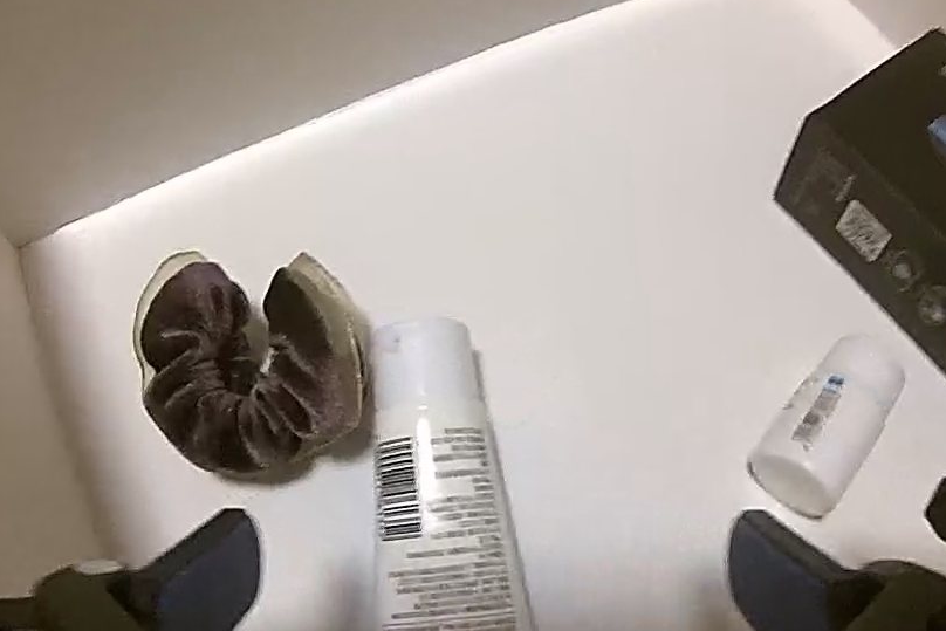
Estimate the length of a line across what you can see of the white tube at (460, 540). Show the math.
Real size: about 3.4 cm
Edges: (375, 545), (516, 537)
Size in pixels = sqrt((516 - 375)^2 + (545 - 537)^2) = 141 px
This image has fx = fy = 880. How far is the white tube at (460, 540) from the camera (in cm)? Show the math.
Distance from the camera = focal length * real size / size in pixels = 880 * 3.4 / 141 = 21.2 cm
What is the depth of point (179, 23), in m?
0.224
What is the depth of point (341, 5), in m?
0.249
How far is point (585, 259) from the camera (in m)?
0.263
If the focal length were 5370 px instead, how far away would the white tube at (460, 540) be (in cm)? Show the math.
Distance from the camera = focal length * real size / size in pixels = 5370 * 3.4 / 141 = 129.5 cm
